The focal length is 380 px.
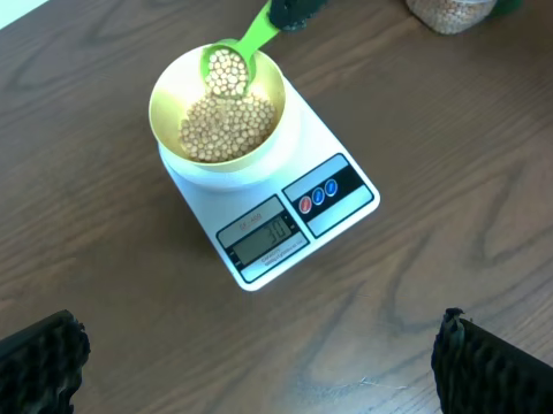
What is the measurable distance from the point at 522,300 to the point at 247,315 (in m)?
0.23

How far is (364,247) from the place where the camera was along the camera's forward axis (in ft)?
1.13

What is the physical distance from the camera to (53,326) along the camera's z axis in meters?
0.08

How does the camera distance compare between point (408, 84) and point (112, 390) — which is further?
point (408, 84)

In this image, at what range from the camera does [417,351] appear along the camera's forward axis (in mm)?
314

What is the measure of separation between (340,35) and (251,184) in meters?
0.22

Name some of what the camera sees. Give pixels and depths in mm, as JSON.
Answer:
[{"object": "bowl", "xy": [166, 93], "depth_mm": 334}, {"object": "scale", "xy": [288, 224], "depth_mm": 340}, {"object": "scoop", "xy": [229, 69], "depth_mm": 308}]

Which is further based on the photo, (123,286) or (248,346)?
(123,286)

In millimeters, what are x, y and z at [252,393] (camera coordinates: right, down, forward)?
(-20, 158, 313)

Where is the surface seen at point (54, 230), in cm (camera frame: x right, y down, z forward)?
(-23.0, 2.4, 37.7)

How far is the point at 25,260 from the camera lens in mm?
369

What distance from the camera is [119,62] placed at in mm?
442

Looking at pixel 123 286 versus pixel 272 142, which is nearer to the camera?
pixel 272 142

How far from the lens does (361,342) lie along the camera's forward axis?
320 millimetres

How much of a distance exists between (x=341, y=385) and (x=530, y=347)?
15.6 cm

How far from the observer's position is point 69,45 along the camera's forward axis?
0.46m

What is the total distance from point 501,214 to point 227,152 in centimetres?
25.5

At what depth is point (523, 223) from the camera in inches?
13.42
